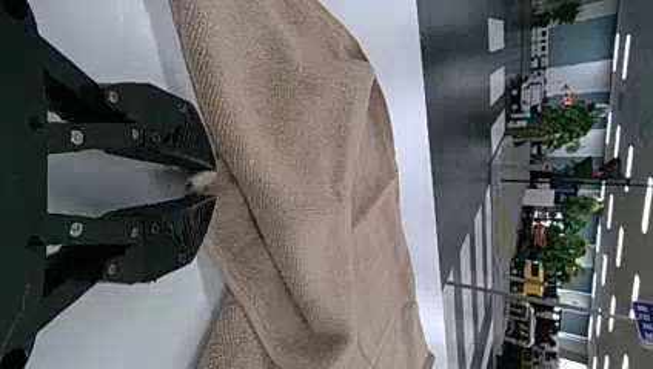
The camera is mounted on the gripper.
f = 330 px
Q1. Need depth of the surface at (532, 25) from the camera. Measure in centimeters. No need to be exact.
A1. 1215

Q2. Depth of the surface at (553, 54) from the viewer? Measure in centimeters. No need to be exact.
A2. 1260

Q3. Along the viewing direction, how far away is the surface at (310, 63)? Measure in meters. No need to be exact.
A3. 0.26

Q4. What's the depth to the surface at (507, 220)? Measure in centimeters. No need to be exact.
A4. 781

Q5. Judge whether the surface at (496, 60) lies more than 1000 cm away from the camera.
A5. no

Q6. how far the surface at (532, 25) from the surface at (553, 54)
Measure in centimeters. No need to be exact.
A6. 149

